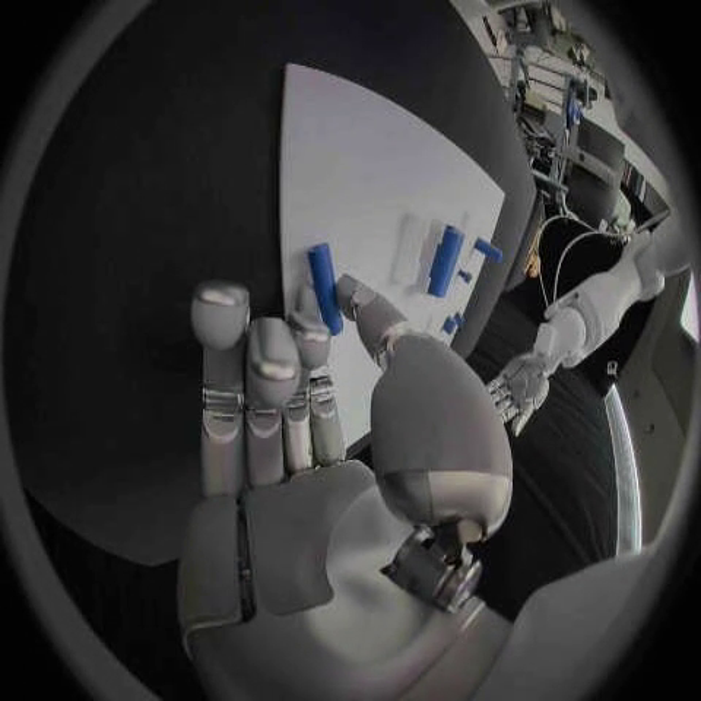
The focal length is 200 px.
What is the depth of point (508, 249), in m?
0.419
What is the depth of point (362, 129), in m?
0.098
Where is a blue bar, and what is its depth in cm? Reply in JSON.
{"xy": [449, 249], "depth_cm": 17.0}
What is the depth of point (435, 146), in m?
0.131
